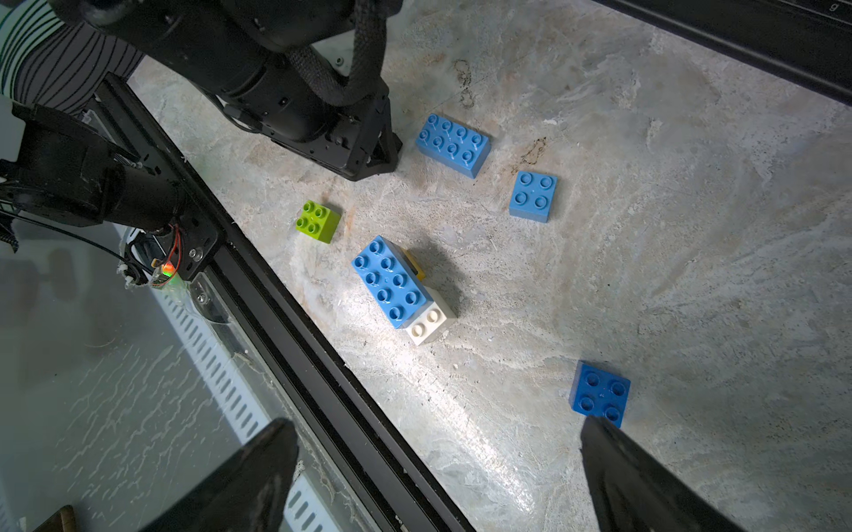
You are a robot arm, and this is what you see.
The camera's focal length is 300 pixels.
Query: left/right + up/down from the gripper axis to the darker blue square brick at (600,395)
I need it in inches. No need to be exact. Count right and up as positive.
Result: (+5, -3)
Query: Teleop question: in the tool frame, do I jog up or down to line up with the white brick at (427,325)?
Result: down
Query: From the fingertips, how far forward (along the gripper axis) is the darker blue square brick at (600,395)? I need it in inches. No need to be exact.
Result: 3
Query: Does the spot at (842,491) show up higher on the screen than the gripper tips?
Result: No
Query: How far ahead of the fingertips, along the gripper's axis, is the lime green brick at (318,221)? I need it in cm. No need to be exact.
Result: 21
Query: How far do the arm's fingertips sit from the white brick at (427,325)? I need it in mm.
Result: 135
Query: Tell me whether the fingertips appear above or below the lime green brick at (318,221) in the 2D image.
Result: Below
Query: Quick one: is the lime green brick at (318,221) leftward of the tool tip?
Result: Yes
